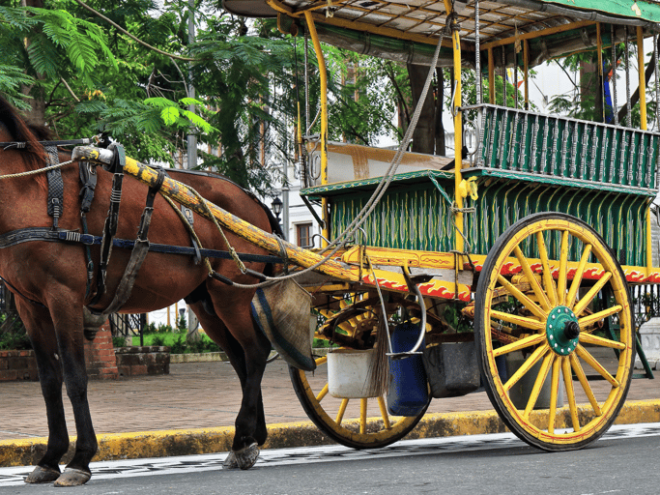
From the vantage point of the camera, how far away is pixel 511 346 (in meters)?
5.97

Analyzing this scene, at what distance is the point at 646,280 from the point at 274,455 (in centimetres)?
309

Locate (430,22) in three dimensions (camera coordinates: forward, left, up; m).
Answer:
(7.91, -0.80, 1.79)

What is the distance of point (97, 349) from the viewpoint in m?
13.5

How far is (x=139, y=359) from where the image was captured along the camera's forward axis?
47.7 ft

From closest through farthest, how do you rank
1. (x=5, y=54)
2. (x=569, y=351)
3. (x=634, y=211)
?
(x=569, y=351), (x=634, y=211), (x=5, y=54)

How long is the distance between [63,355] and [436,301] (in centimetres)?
283

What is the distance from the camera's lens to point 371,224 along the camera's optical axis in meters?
7.49

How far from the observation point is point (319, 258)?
6.02m

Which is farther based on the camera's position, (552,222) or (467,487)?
(552,222)

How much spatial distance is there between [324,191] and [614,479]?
3242mm

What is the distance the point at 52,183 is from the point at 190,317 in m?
19.8

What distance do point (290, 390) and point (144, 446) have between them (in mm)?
4875

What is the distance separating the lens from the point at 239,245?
6077 millimetres

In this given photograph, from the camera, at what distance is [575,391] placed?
34.4 ft

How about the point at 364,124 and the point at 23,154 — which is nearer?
the point at 23,154

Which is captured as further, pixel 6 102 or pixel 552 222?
pixel 552 222

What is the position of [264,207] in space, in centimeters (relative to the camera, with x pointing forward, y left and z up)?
(655, 43, 26)

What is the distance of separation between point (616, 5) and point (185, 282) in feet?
12.2

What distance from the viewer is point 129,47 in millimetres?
17179

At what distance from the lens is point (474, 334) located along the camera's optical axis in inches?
229

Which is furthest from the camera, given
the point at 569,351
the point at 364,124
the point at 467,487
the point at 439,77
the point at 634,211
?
the point at 364,124

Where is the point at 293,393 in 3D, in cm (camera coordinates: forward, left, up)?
(1082, 40, -159)
